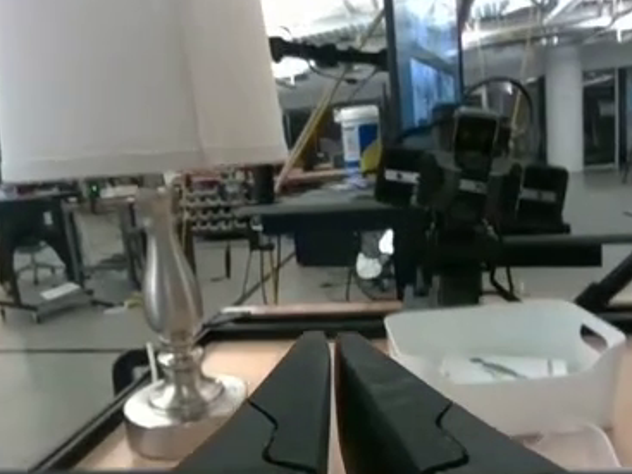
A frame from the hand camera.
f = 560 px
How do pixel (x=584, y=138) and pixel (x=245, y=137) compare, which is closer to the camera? pixel (x=245, y=137)
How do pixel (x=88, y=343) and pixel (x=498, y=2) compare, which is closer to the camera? pixel (x=88, y=343)
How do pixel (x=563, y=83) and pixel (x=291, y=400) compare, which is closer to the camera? pixel (x=291, y=400)
